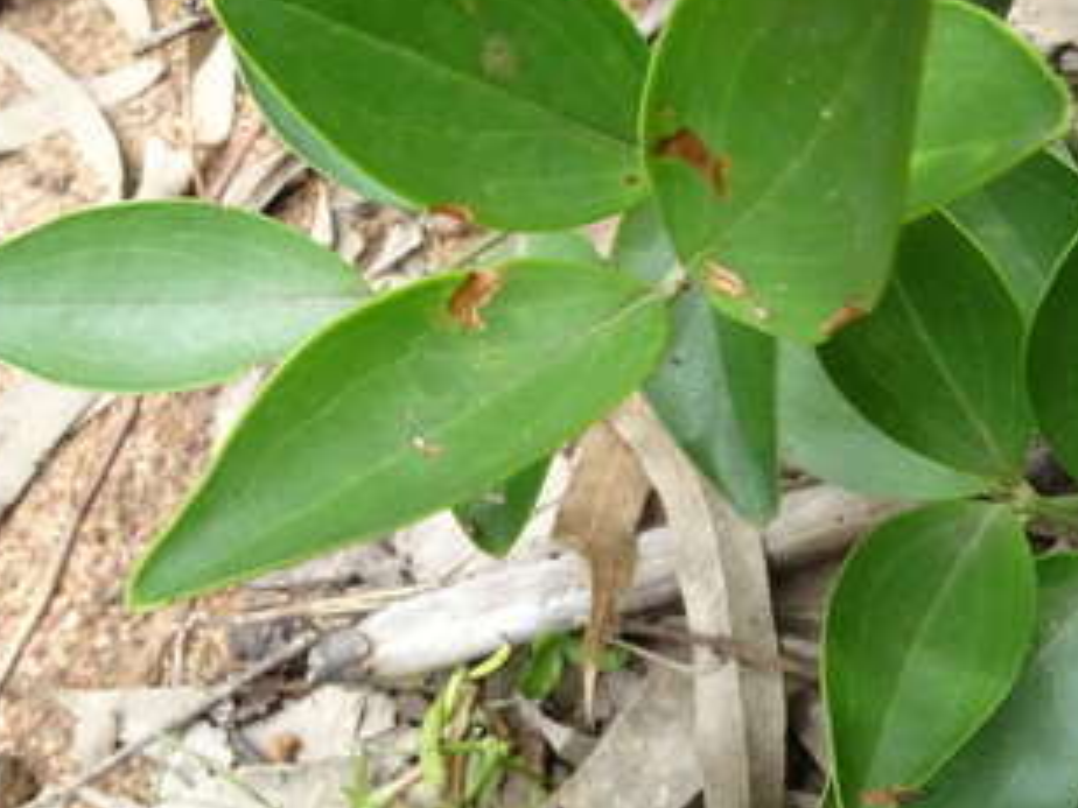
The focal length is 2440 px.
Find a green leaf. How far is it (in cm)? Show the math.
Position in the image: (407, 417)
Edge pixels: (127, 592), (645, 292)
Size in the image = √((645 - 127)² + (592 - 292)²) = 599 px
Actual size ≈ 7.5 cm
Distance = focal length · actual size / size in the image = 2440 · 7.5 / 599 = 30.6 cm
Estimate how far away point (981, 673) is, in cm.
34.0
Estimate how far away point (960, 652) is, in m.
0.342
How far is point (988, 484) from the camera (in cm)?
35.7
